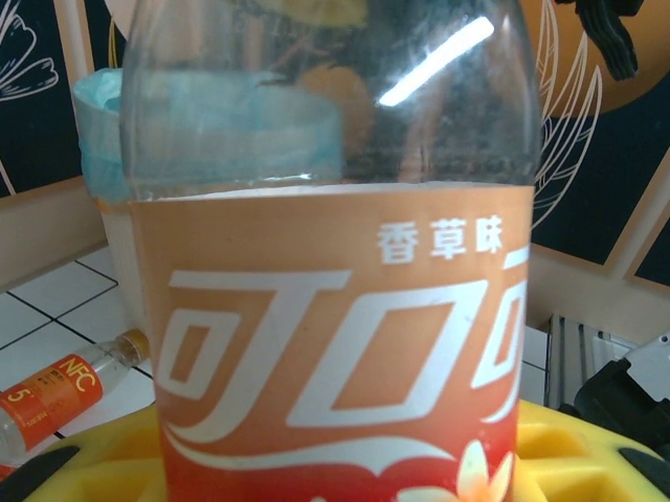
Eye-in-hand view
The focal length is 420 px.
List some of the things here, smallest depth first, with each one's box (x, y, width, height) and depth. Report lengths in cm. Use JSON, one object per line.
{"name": "orange juice bottle", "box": [0, 329, 149, 136], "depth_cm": 36.5}
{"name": "white trash bin", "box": [73, 69, 74, 261], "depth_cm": 42.4}
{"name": "blue plastic bag", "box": [73, 69, 57, 137], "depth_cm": 42.4}

